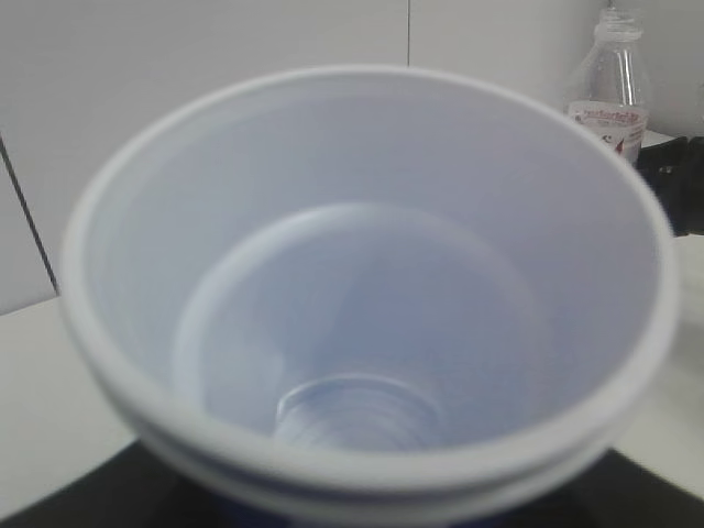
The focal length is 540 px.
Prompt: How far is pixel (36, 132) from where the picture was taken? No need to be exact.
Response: 43 centimeters

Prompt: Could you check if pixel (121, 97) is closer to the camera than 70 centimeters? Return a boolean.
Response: True

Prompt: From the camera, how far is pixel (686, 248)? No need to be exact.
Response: 52 centimeters

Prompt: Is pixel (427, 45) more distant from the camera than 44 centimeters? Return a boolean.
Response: True

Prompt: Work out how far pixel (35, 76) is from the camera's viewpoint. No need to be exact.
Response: 41 centimeters

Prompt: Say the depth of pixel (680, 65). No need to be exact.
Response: 75 centimeters

